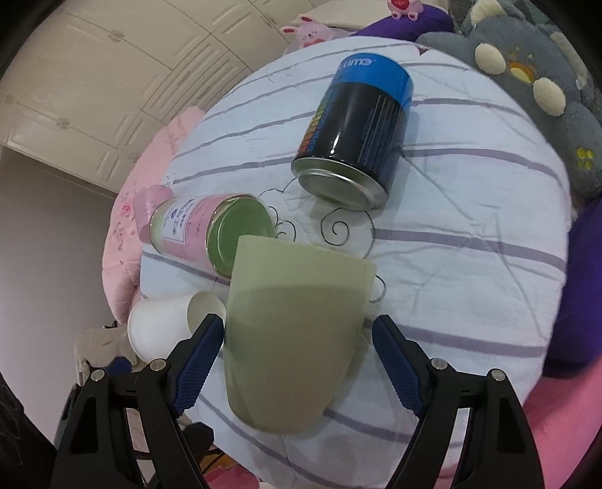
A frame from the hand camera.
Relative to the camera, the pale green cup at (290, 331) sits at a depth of 0.095 m.
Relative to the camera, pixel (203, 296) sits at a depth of 0.178 m.
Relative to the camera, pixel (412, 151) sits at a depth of 0.143 m.
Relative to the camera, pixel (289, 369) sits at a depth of 0.096 m.
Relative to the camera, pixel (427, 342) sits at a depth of 0.112 m.
